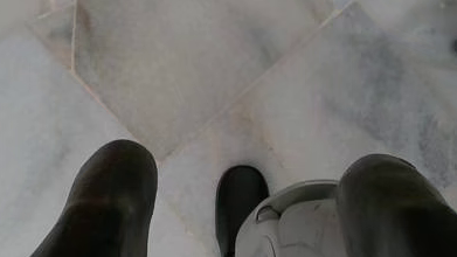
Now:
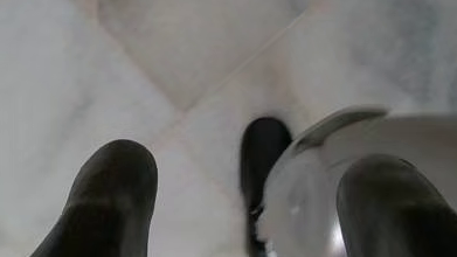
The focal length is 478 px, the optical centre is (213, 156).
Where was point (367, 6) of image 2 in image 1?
[338, 57]
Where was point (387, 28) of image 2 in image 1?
[358, 78]
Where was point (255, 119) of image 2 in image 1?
[231, 167]
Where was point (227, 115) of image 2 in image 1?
[203, 163]
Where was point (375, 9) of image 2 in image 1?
[346, 60]
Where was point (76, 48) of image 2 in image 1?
[54, 98]
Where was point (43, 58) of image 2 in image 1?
[21, 108]
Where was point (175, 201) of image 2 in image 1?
[152, 249]
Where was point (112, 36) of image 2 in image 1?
[90, 87]
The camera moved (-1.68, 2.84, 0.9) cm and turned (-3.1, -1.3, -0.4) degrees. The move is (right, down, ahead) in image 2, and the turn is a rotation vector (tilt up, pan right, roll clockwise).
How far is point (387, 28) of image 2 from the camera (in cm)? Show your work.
Same point in image 1: (358, 78)
Lens distortion: small
Without the rotation = (358, 78) rotated by (3.1, 1.3, 0.4) degrees = (372, 52)
Parallax in y = 52 - 28 = 24 px
Pixels from centre = 52 - 156 = -104 px
Depth = (focal length × move down - pixels from centre × move ahead) / parallax = (478 × 2.84 - (-104) × 0.9) / 24 = (1357.52 - (-93.6)) / 24 = 1451.12 / 24 = 60.5 cm
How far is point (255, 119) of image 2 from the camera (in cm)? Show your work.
Same point in image 1: (231, 167)
Lens distortion: small
Without the rotation = (231, 167) rotated by (3.1, 1.3, 0.4) degrees = (242, 141)
Parallax in y = 141 - 119 = 22 px
Pixels from centre = 141 - 156 = -15 px
Depth = (focal length × move down - pixels from centre × move ahead) / parallax = (478 × 2.84 - (-15) × 0.9) / 22 = (1357.52 - (-13.5)) / 22 = 1371.02 / 22 = 62.3 cm
